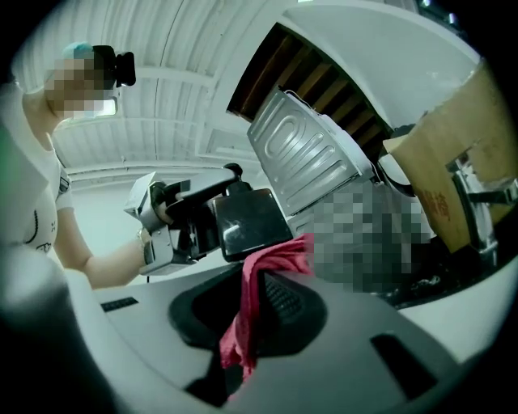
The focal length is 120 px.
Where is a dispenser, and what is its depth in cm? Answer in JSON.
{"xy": [249, 223], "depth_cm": 11.2}
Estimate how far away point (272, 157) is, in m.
0.782
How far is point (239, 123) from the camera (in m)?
1.505
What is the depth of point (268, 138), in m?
0.790
